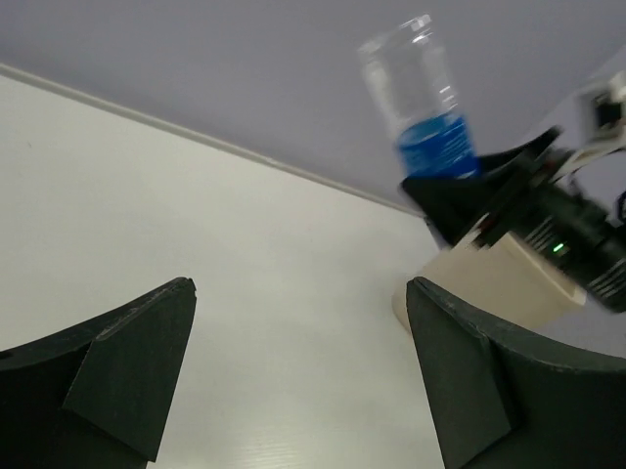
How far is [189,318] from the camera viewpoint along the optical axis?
5.69 inches

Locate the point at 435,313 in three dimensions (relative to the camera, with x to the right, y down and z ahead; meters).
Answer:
(0.036, 0.022, 0.115)

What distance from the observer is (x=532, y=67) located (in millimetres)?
820

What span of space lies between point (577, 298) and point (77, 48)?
0.88 m

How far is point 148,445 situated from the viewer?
10.8cm

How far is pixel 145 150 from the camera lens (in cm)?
64.0

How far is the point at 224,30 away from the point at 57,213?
39.5cm

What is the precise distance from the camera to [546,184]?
0.29m

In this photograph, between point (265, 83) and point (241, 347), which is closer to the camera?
point (241, 347)

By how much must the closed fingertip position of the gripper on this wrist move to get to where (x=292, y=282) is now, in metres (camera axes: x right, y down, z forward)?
(-0.032, 0.055, 0.486)

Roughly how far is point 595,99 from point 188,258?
48.7 centimetres

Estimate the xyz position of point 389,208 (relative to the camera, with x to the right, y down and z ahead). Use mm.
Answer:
(198, -84, 1026)

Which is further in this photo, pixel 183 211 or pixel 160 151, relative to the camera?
pixel 160 151

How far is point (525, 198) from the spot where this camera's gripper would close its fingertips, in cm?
22.5

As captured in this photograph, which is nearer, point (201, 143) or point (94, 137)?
point (94, 137)

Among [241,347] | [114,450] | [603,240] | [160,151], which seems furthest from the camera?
[160,151]

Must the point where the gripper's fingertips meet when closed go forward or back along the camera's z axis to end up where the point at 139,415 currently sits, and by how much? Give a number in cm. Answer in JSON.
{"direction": "back", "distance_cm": 4.7}

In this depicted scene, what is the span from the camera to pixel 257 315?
554 mm

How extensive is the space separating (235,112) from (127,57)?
0.21 m

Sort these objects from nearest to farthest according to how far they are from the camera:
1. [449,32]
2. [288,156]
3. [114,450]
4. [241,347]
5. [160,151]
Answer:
[114,450]
[241,347]
[160,151]
[449,32]
[288,156]

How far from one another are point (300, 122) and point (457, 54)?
34.2 cm

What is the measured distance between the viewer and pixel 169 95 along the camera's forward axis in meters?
0.70

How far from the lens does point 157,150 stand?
0.66 meters

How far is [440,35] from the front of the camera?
2.367 ft

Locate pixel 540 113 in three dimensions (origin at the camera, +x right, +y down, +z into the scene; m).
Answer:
(0.549, -0.309, 0.927)

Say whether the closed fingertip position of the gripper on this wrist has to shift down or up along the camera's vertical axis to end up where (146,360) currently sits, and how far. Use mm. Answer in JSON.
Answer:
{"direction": "down", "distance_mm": 18}

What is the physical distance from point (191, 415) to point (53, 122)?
1.560 feet
